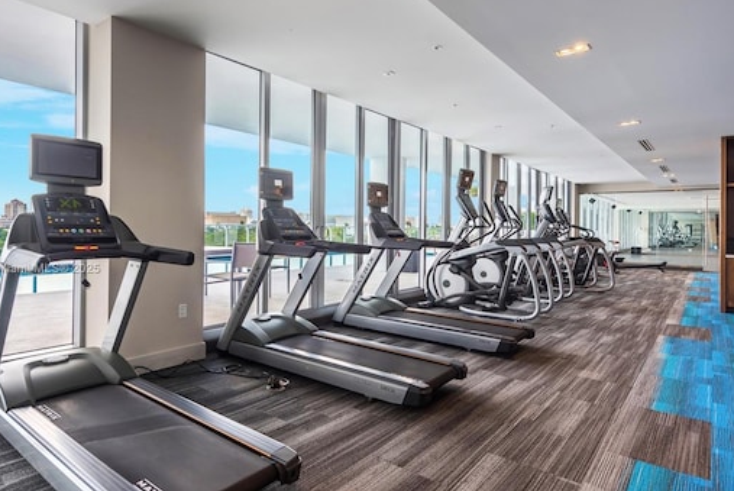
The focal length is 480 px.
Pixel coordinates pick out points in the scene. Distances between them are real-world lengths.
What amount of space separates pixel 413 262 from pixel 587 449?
704 centimetres

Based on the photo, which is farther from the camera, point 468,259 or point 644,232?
point 644,232

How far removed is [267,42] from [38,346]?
3553mm

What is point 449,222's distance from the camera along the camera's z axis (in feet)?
30.6

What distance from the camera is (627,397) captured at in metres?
3.41

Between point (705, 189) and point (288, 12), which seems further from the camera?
point (705, 189)

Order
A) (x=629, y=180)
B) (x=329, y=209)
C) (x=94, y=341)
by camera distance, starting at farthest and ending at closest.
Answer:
(x=629, y=180)
(x=329, y=209)
(x=94, y=341)

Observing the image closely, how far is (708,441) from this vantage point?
2693 millimetres

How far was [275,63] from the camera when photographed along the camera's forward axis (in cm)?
495

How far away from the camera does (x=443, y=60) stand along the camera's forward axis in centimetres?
487

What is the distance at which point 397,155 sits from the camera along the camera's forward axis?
7.61 m

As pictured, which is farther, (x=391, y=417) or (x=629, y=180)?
(x=629, y=180)

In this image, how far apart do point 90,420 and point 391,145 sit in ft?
19.4

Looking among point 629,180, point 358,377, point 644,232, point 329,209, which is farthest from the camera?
point 644,232

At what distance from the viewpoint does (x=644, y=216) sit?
2896 cm

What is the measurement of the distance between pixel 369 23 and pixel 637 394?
353 centimetres

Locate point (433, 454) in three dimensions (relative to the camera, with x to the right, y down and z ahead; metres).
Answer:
(0.36, 1.12, 2.55)

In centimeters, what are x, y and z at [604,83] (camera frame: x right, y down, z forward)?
(248, -169, 509)

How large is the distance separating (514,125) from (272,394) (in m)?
5.92

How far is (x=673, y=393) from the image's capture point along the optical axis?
11.5 ft

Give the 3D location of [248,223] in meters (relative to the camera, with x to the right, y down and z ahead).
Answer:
(-1.47, -0.26, 6.10)

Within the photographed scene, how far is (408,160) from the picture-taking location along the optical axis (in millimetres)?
8563

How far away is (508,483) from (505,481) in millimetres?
17
